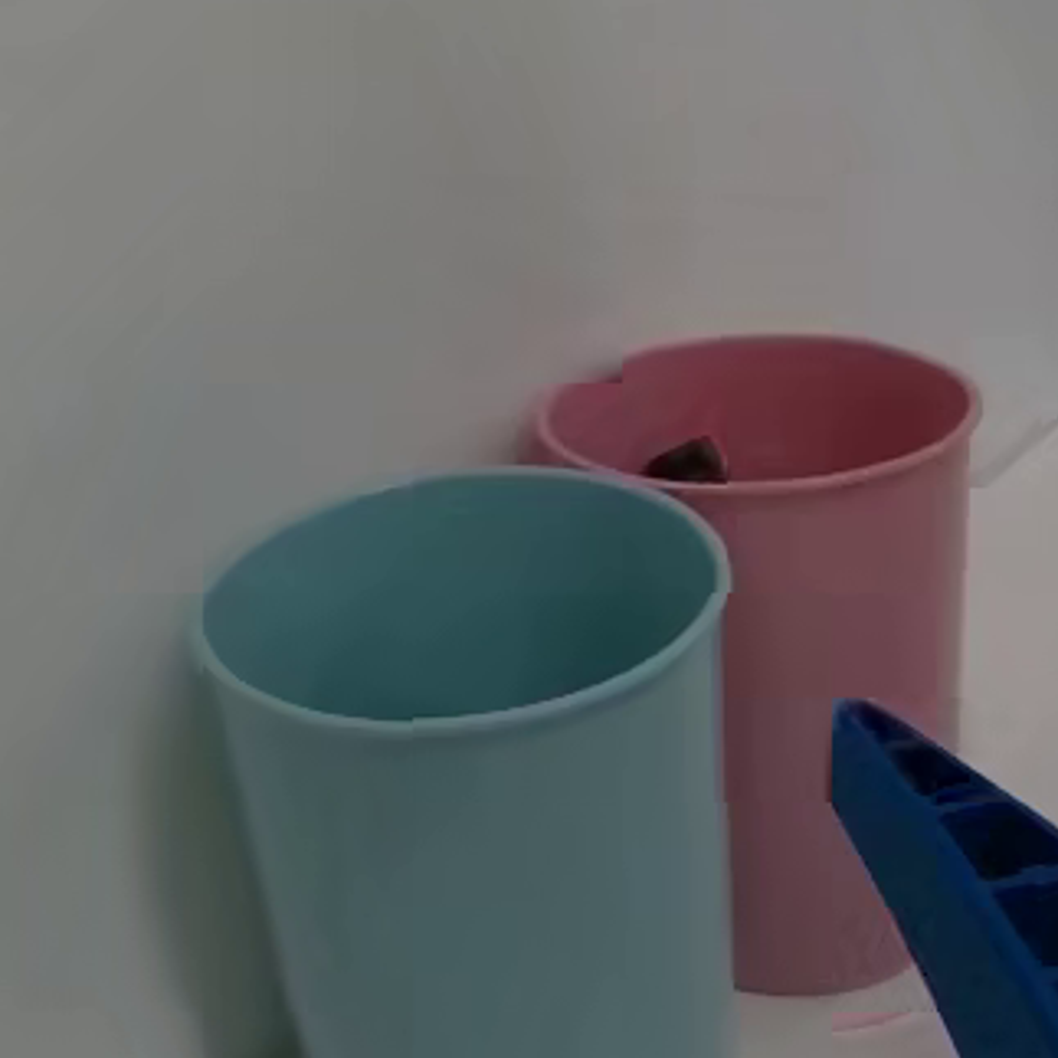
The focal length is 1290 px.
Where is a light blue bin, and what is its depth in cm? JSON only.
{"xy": [483, 787], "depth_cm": 33.1}
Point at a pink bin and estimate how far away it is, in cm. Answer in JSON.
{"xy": [843, 519], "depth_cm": 42.9}
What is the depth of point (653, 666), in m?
0.34
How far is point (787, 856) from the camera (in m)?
0.47
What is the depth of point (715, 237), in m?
0.61
